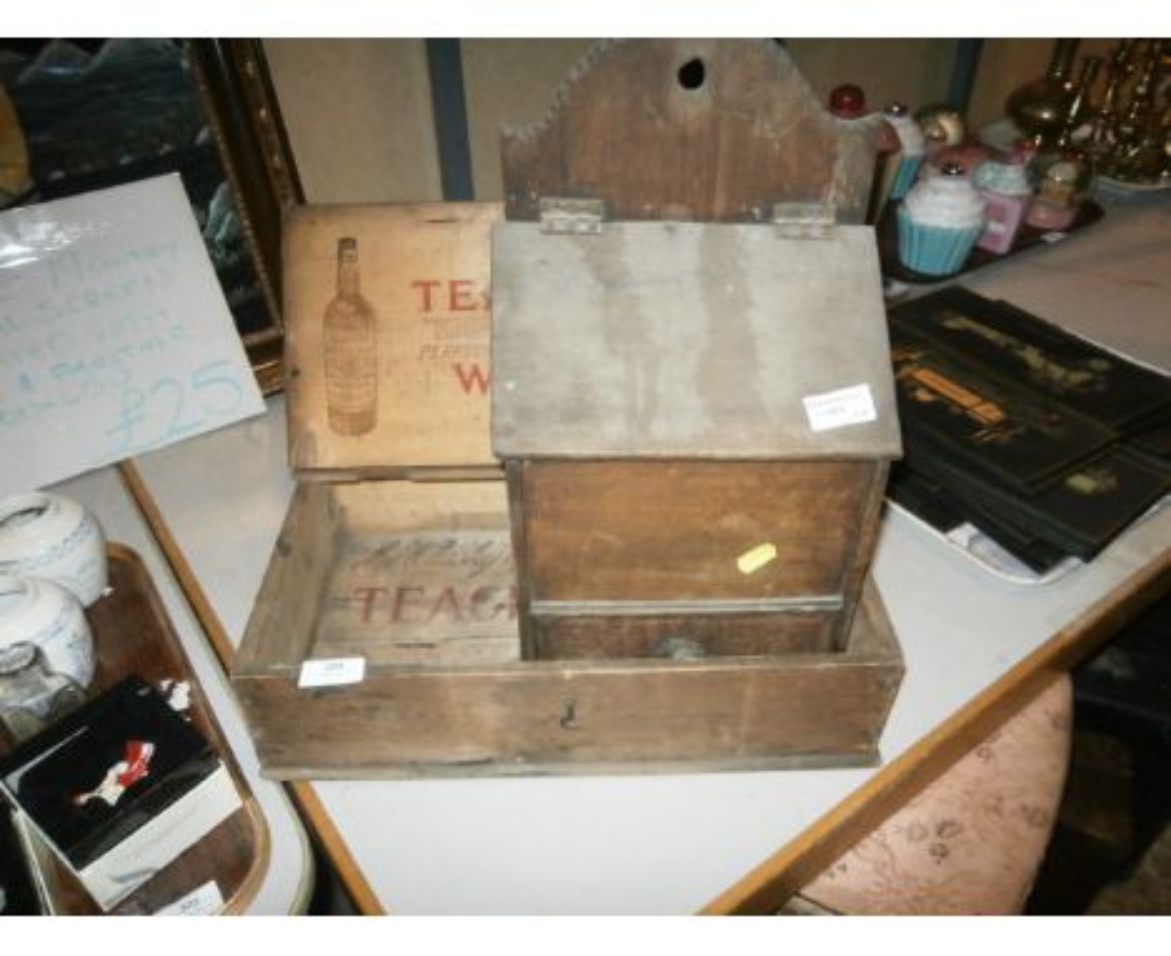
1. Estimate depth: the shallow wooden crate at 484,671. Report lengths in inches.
23.3 in
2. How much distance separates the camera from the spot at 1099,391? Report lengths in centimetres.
85.1 cm
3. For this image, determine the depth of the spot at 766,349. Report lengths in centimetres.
58.3 cm
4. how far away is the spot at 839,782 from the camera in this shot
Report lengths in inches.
25.0 in
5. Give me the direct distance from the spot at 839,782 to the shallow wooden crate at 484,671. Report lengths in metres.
0.238 m
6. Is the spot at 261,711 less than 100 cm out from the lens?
yes
